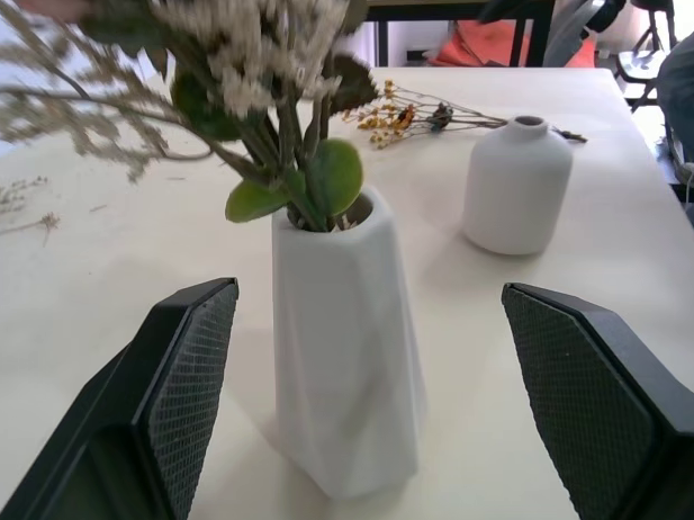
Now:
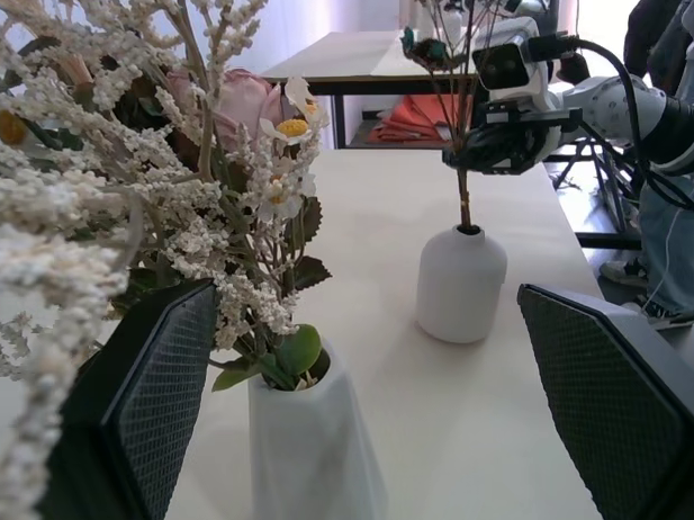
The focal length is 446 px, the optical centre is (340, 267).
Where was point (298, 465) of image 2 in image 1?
[328, 330]
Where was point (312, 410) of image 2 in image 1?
[347, 257]
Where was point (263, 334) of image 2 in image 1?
[291, 130]
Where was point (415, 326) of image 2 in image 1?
[461, 238]
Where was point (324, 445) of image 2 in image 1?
[360, 306]
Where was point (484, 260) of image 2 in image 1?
[549, 154]
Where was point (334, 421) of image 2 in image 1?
[374, 276]
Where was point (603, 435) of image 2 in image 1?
on the gripper
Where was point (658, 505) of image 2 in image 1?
on the gripper
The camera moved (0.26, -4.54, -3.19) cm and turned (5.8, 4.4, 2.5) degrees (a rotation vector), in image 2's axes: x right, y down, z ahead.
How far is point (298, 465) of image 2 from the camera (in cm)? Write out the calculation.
Match in image 1: (328, 330)
Lens distortion: small
Corrected for the turn = (328, 330) rotated by (-5.8, -4.4, -2.5) degrees = (297, 379)
Parallax in y = 379 - 465 = -86 px
Pixels from centre = 379 - 267 = 112 px
Depth = (focal length × move down - pixels from centre × move ahead) / parallax = (446 × (-4.54) - 112 × (-3.19)) / (-86) = (-2024.84 - (-357.28)) / (-86) = -1667.56 / (-86) = 19.4 cm
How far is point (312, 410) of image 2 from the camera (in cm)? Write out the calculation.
Match in image 1: (347, 257)
Lens distortion: small
Corrected for the turn = (347, 257) rotated by (-5.8, -4.4, -2.5) degrees = (313, 303)
Parallax in y = 303 - 410 = -107 px
Pixels from centre = 303 - 267 = 36 px
Depth = (focal length × move down - pixels from centre × move ahead) / parallax = (446 × (-4.54) - 36 × (-3.19)) / (-107) = (-2024.84 - (-114.84)) / (-107) = -1910 / (-107) = 17.9 cm
